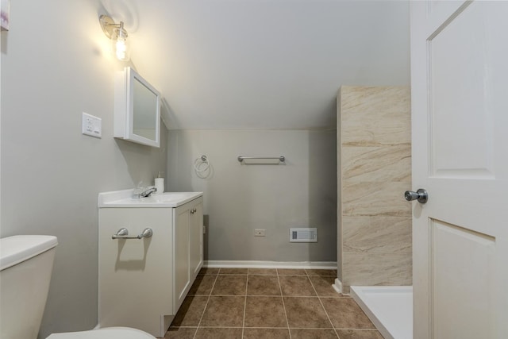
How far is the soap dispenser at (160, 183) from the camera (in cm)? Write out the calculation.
Edges: (159, 171), (159, 193)
True size ~ 19.5 cm
Size in the image = 193 - 171 = 22 px
Focal length ~ 200 px
Distance from the camera = focal length * true size / size in the image = 200 * 19.5 / 22 = 177.3 cm
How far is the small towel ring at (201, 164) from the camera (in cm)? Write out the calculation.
Edges: (202, 155), (202, 172)
True size ~ 18.9 cm
Size in the image = 172 - 155 = 17 px
Distance from the camera = focal length * true size / size in the image = 200 * 18.9 / 17 = 222.4 cm
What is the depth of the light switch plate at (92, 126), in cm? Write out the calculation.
Edges: (82, 112), (100, 137)
True size ~ 17.8 cm
Size in the image = sqrt((100 - 82)**2 + (137 - 112)**2) = 31 px
Distance from the camera = focal length * true size / size in the image = 200 * 17.8 / 31 = 114.8 cm
